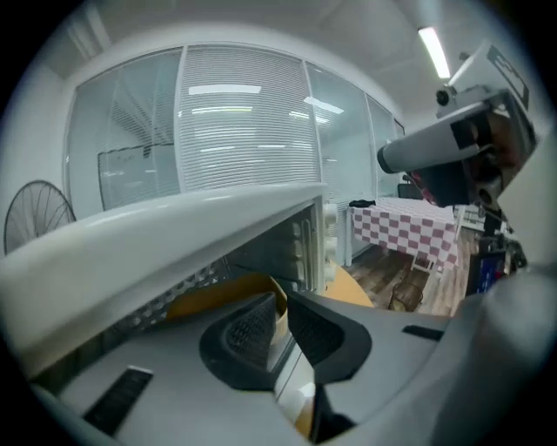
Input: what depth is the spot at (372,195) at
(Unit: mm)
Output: 1615 millimeters or so.
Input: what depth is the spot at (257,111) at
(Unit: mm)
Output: 784 millimeters or so.
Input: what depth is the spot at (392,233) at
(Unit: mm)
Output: 986 millimeters or so.
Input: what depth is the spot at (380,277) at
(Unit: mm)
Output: 1335 millimeters or so.
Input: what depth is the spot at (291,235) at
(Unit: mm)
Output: 221 millimeters or so.
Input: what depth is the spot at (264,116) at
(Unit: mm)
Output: 813 millimeters or so.
